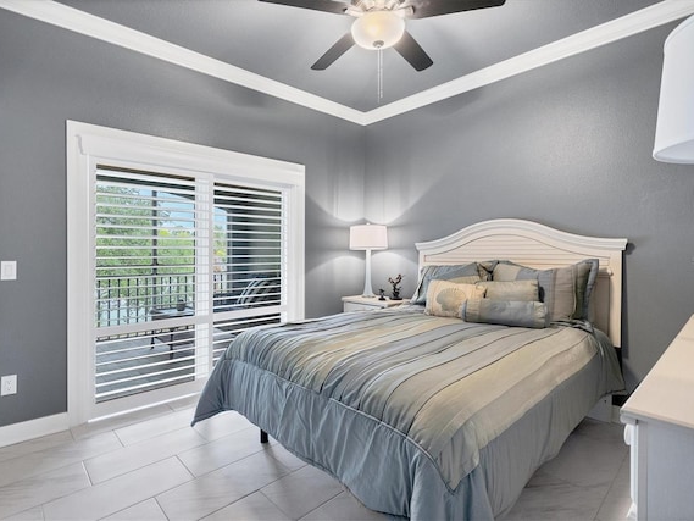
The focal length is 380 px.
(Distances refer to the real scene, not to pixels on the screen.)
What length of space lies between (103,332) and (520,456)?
2.82m

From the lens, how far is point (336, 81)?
371 cm

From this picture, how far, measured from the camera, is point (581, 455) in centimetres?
226

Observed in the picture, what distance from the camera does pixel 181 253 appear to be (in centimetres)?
315

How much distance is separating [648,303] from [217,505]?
2996 millimetres

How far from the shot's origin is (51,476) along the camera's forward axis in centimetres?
206

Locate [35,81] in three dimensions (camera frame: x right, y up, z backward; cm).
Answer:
(-208, 120, -251)

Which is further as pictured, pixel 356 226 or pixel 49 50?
pixel 356 226

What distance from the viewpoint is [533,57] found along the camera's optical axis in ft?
10.3

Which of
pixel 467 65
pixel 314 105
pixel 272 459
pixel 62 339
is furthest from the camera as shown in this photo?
pixel 314 105

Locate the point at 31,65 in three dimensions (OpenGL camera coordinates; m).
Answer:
(-2.10, 1.29, -2.49)

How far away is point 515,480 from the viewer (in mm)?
1459

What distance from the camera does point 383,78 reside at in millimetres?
3674

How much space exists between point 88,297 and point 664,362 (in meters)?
3.26

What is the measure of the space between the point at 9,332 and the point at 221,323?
1.46 m

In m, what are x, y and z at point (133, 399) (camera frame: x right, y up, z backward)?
(-1.66, -1.08, -2.93)

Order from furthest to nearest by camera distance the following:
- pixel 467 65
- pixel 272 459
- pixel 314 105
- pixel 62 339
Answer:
pixel 314 105 → pixel 467 65 → pixel 62 339 → pixel 272 459

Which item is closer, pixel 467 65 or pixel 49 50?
pixel 49 50

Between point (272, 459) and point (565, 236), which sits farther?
point (565, 236)

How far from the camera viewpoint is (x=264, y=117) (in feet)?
12.1

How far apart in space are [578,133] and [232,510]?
3424 mm

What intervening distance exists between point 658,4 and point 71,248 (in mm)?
4347

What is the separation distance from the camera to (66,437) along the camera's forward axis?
8.23 feet
